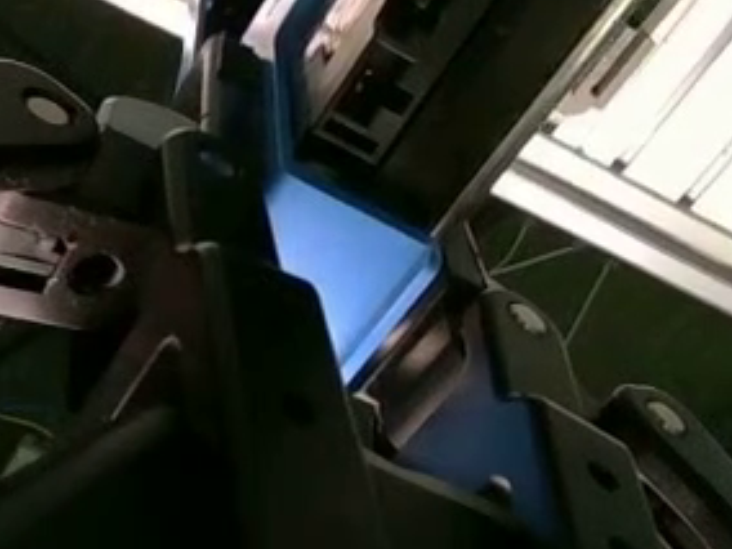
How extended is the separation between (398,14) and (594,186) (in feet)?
1.222

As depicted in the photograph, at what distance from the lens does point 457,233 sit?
14.3cm

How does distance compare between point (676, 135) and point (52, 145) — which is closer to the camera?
point (52, 145)

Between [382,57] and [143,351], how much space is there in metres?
0.053

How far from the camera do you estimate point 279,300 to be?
96mm

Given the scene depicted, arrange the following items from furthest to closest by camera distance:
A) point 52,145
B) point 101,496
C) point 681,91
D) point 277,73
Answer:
point 681,91 > point 277,73 > point 52,145 > point 101,496

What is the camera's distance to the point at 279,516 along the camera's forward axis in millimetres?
74

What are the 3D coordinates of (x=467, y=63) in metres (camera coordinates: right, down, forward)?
(0.013, -0.027, 0.131)

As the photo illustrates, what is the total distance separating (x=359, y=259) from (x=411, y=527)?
0.052 meters

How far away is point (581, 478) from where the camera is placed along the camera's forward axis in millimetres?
99

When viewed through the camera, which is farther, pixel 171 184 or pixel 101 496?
pixel 171 184

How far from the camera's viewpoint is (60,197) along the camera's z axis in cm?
10.4

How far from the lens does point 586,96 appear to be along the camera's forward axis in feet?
1.411

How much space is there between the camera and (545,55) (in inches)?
5.10

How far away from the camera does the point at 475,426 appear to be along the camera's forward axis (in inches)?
4.50

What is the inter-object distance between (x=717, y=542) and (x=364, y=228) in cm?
5.4

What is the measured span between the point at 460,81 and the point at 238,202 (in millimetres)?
37

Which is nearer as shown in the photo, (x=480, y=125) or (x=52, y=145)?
(x=52, y=145)

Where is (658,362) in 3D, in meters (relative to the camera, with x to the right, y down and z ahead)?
(0.450, 0.134, 1.662)

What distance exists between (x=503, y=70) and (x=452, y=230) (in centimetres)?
2.3

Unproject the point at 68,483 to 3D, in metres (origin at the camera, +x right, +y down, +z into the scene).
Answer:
(-0.022, 0.016, 0.075)

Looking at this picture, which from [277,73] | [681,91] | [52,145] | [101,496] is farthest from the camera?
[681,91]

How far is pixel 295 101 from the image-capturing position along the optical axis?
145mm
